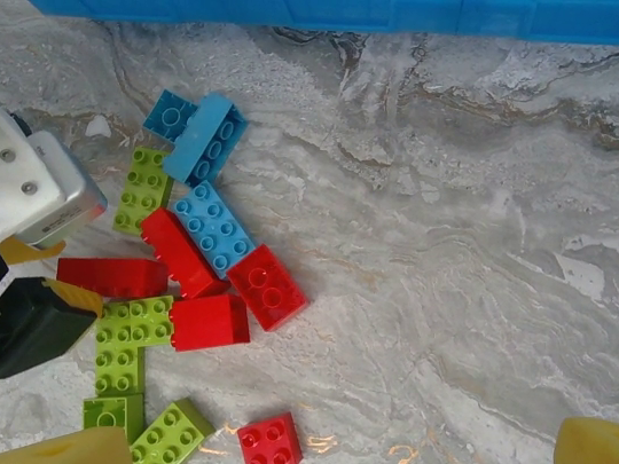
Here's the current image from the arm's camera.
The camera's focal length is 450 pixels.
Input: To get the lime brick located at column 179, row 431 out of the picture by the shortest sideways route, do I slide it left or right?
(A) right (B) left
Output: B
Input: If the robot shifts sideways to the camera's left, does it go toward or away from the lime brick located at column 179, row 431?
(A) away from (B) toward
Output: B
Input: Scanning the gripper right-to-left across the camera view, does it line up with the light blue brick located at column 202, row 211 before or after crossing where it is now?
(A) after (B) before
Output: A
Input: Which direction, right or left, in the camera's frame, would you tell someone to slide the red lego located at column 260, row 278 so it sits level with the gripper side to side?
(A) right (B) left
Output: A
